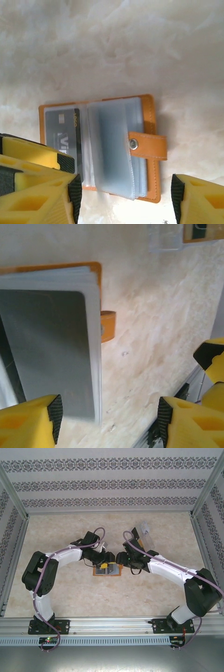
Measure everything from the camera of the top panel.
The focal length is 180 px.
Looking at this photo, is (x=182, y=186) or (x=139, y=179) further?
(x=139, y=179)

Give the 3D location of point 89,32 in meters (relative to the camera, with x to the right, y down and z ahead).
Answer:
(-0.027, -0.094, 0.221)

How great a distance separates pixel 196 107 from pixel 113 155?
9.3 cm

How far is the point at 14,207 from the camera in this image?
0.216ft

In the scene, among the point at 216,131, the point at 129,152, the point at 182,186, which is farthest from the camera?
the point at 129,152

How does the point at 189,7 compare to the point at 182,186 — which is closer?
the point at 182,186

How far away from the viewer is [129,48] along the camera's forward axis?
0.640 ft

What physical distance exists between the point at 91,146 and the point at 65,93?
7.8 centimetres

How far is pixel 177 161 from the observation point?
6.70 inches

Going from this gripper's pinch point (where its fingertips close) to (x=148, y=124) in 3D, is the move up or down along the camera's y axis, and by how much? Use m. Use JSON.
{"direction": "up", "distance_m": 0.025}

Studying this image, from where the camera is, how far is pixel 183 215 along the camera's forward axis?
0.075 metres

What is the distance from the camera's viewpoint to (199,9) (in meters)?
0.162

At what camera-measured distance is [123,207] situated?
0.645 feet

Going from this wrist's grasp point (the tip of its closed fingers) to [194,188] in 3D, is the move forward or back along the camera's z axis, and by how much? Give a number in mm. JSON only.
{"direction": "back", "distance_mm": 22}

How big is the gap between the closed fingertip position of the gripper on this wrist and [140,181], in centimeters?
8.8

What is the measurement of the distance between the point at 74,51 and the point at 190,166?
18.6 centimetres

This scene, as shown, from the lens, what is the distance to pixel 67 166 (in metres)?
0.165

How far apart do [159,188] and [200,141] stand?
5.9 cm

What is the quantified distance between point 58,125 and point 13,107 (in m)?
0.104

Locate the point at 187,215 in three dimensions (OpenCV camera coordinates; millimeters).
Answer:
(30, 41, 70)

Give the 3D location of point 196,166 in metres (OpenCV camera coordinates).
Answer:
(0.077, 0.050, 0.162)

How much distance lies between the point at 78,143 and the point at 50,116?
2.13 inches

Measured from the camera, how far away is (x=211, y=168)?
0.512 feet

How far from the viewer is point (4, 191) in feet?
0.276

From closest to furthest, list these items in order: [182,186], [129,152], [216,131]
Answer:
[182,186]
[216,131]
[129,152]

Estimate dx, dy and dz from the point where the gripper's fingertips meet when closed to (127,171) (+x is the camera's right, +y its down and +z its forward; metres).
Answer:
(0.008, 0.022, 0.087)
